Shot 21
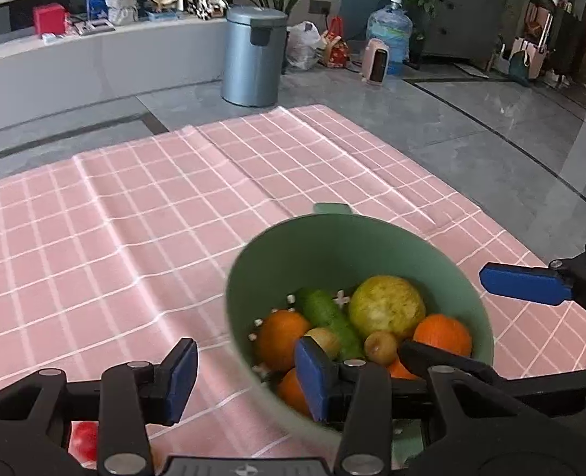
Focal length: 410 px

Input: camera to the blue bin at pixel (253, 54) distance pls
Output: Around 57.8 inches
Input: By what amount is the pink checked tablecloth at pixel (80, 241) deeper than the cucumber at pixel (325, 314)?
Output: Around 2.4 inches
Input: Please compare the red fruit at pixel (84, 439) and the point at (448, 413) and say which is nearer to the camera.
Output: The point at (448, 413)
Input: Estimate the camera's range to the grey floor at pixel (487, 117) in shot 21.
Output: Around 83.7 inches
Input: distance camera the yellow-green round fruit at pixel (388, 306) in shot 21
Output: Around 12.0 inches
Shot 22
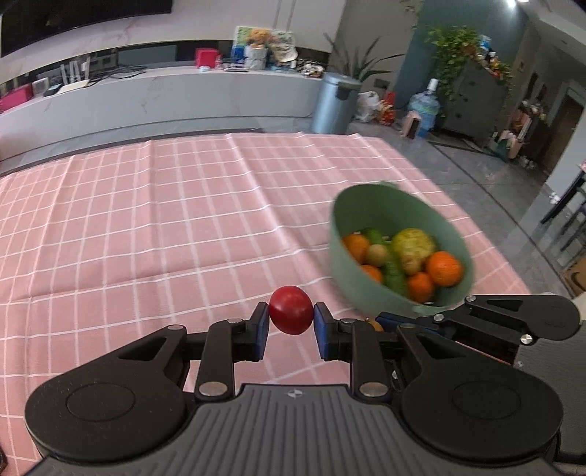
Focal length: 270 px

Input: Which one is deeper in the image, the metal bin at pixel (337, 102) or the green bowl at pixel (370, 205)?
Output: The metal bin
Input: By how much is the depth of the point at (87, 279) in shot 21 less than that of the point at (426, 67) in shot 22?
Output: 66.0 inches
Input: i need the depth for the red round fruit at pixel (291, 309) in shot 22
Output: Around 5.9 inches
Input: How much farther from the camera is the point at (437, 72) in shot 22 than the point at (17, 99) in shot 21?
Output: 30.4 inches
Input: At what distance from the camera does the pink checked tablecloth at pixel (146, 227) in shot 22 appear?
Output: Around 13.0 inches
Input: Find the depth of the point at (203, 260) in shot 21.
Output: Around 15.3 inches
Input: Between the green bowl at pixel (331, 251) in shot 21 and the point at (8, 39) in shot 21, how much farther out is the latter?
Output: Around 36.0 inches
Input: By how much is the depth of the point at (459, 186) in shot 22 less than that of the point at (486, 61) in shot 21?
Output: 52.2 inches
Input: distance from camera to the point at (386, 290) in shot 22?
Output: Around 9.3 inches
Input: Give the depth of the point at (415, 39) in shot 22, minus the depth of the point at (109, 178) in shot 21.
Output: 51.1 inches
